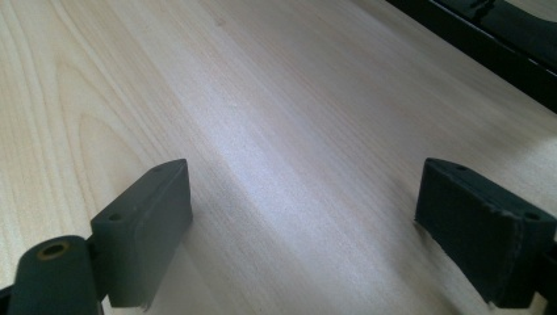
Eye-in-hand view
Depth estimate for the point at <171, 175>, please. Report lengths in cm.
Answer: ~7.9 cm
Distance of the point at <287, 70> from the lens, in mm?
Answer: ~137 mm
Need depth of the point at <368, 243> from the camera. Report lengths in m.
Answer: ~0.097 m
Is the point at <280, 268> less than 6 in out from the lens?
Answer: Yes
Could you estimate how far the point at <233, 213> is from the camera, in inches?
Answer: ~4.1 in
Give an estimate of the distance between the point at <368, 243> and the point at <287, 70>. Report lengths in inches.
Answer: ~3.4 in
